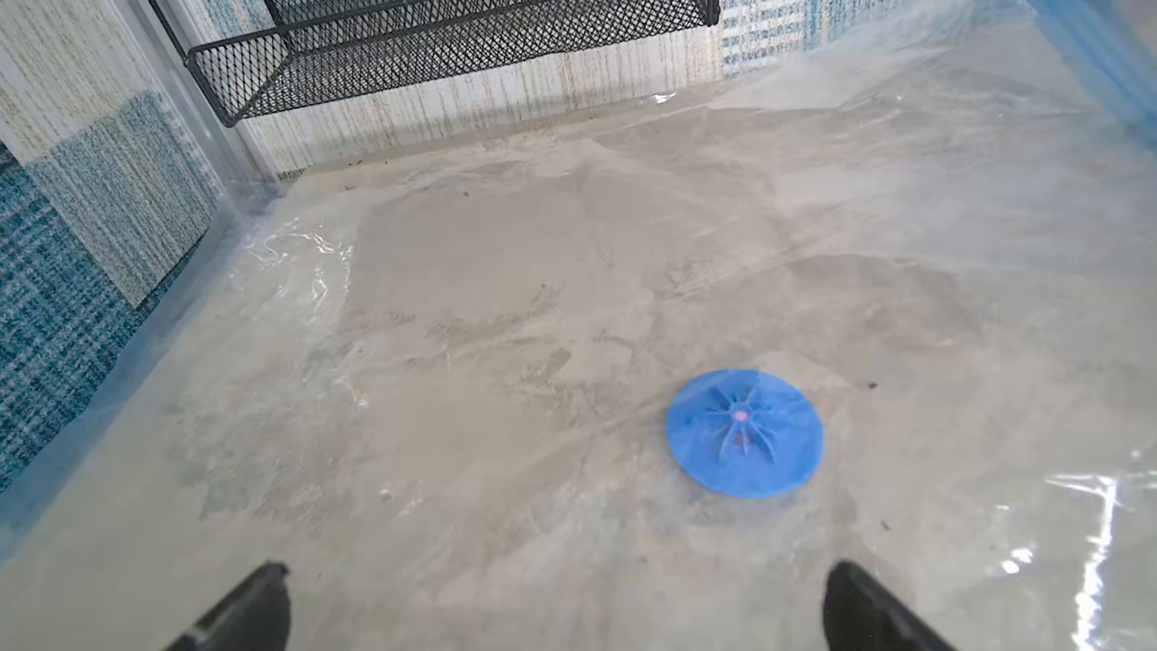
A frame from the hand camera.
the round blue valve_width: 5 centimeters.
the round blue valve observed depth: 19 centimeters.
